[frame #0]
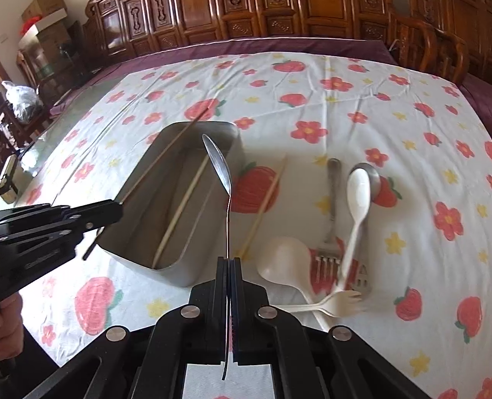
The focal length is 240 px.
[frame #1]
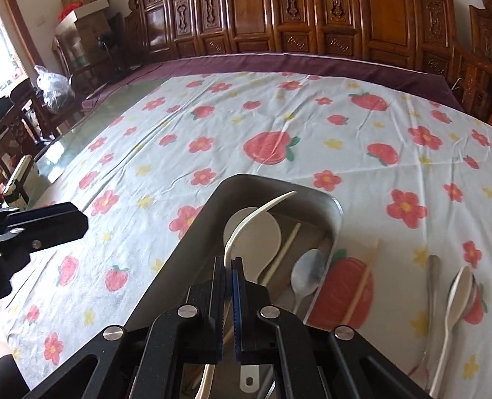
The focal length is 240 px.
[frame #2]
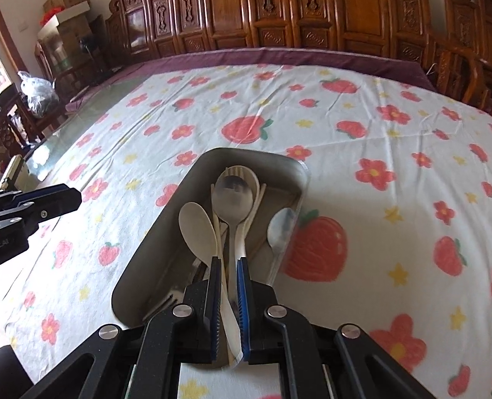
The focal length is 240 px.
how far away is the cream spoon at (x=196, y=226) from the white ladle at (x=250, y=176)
8.0 centimetres

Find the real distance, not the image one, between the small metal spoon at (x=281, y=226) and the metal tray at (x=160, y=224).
11.6 centimetres

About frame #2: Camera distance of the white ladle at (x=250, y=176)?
25.6 centimetres

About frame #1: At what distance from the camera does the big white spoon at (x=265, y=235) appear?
22.1 centimetres

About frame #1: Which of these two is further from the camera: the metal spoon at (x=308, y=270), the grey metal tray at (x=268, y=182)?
The grey metal tray

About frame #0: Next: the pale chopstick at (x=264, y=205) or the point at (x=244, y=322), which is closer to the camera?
The point at (x=244, y=322)

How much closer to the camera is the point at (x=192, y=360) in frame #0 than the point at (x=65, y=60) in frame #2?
109.0 centimetres

